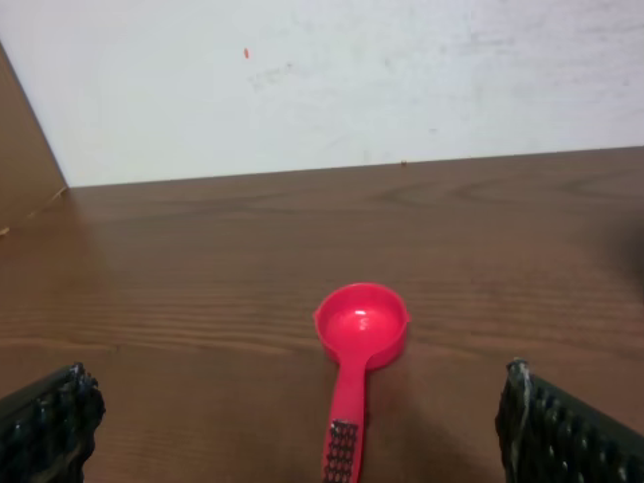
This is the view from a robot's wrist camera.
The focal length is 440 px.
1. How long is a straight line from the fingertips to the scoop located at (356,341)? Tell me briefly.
It's 230 millimeters.
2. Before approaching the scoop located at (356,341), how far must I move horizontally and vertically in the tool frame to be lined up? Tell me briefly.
Shift 39 millimeters to the right and 133 millimeters down.
